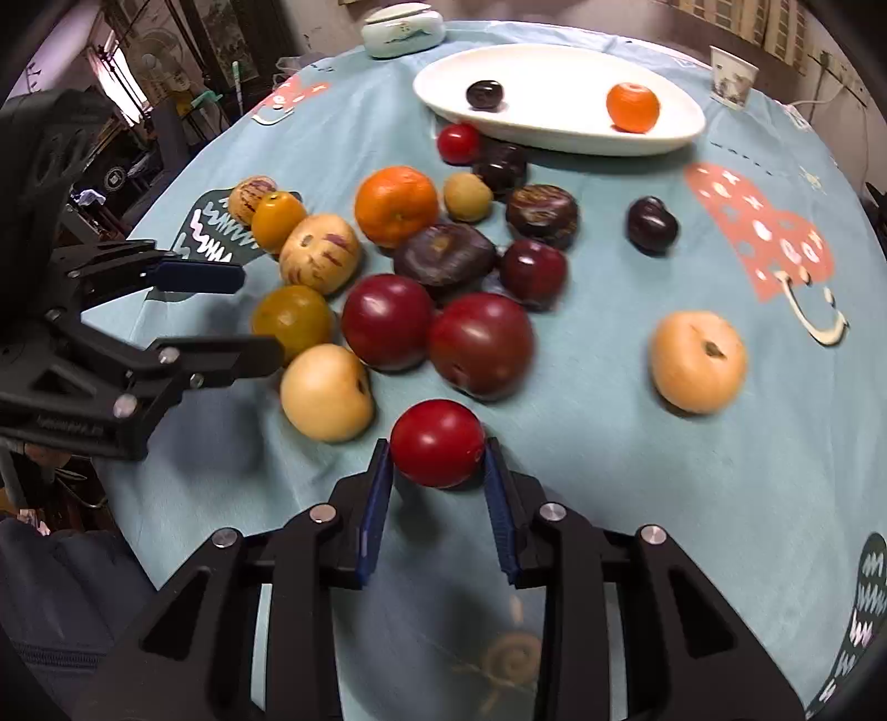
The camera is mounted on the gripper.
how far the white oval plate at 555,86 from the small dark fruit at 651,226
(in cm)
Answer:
22.4 cm.
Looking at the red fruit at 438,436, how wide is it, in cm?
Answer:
3.1 cm.
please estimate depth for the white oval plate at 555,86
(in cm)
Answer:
23.8 cm.
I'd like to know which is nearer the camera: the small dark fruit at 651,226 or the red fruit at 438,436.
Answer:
The red fruit.
